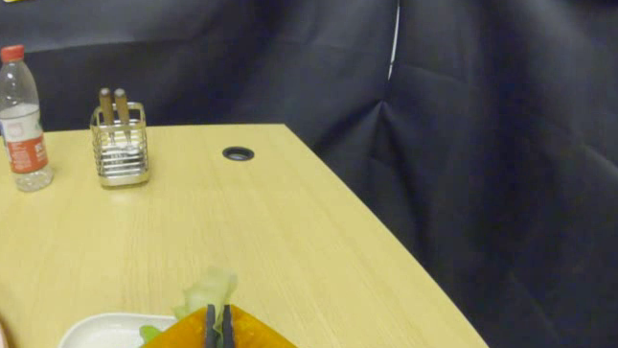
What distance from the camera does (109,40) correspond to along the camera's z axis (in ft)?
1.781

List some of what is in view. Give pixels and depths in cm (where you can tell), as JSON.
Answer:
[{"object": "wire toaster rack", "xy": [120, 158]}, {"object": "white tray", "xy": [90, 345], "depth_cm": 16.3}, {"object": "water bottle", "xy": [22, 120]}]

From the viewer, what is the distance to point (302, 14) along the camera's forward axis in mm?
731

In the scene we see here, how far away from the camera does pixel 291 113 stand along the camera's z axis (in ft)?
2.848

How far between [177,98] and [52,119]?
1.103 ft

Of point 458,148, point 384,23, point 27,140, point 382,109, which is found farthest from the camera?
point 382,109

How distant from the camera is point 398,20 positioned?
2.545 ft

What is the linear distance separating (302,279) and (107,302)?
0.199 metres

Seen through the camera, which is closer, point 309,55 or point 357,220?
point 357,220

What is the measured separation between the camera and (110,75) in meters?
0.586

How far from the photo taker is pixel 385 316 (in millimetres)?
281

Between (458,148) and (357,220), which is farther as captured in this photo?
(458,148)

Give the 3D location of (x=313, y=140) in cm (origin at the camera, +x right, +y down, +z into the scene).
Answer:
(1.6, -11.5, 92.9)

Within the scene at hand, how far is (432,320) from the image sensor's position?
0.923 ft

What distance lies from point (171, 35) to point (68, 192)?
49.9 cm

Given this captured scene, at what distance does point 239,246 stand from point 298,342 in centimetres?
14.8

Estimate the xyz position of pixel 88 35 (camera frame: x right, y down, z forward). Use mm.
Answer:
(-483, -379, 508)

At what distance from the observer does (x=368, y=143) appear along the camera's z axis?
95.1 centimetres
